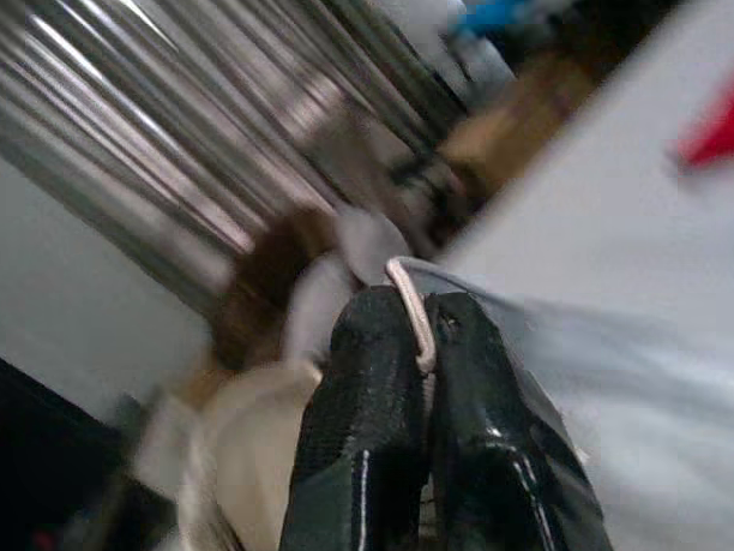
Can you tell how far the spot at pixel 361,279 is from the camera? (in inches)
Looks like 47.8 inches.
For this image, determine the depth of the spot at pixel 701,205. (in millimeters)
344 millimeters or so.
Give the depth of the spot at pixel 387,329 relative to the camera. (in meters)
Around 0.075 meters.
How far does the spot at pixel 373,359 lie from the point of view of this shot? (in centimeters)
Estimated at 6.9 centimeters.
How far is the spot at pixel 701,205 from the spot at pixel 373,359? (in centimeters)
Around 37.0 centimeters, point to point.
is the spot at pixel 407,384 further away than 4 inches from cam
No.
